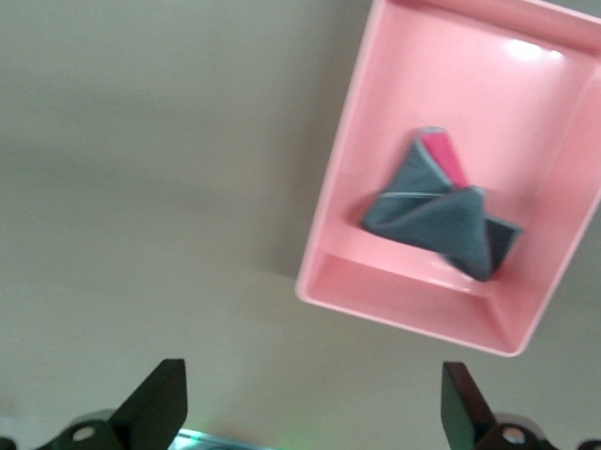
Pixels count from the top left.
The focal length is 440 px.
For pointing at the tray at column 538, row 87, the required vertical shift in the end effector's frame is up.
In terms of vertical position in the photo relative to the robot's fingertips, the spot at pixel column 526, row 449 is further down.
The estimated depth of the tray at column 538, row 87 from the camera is 45.6 cm.
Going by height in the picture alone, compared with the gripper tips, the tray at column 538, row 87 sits higher.
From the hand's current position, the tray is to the right.
